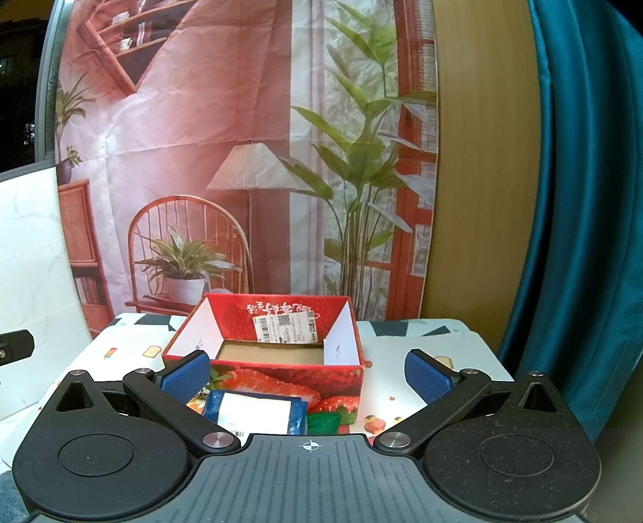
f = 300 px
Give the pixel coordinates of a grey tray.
No grey tray in view.
